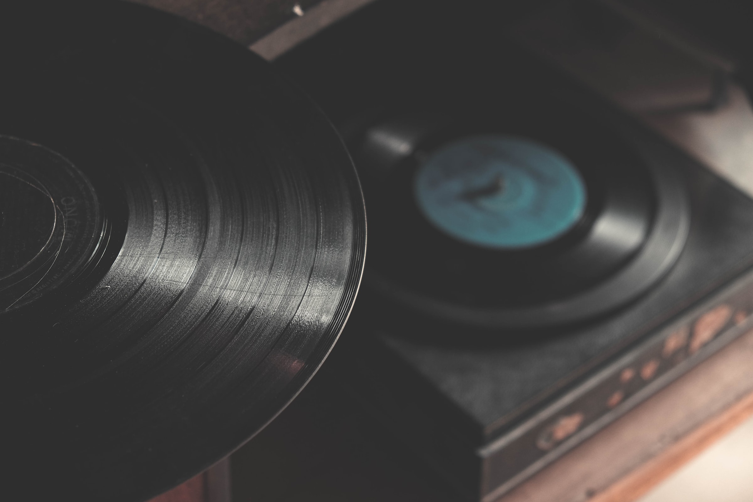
From the look of it, the record center ring seen at (501, 192) is 70.0 cm from the camera.
From the look of it, the spot at (184, 163) is 50.6 cm from the camera.
From the look of it, the spot at (325, 332) is 46.7 cm from the camera.
From the look of it, the spot at (579, 37) is 91.1 cm from the camera.
From the look of it, the spot at (449, 6) is 76.6 cm from the camera.
The segment joining the spot at (325, 332) and the record center ring seen at (501, 192) has a length of 25.4 cm.
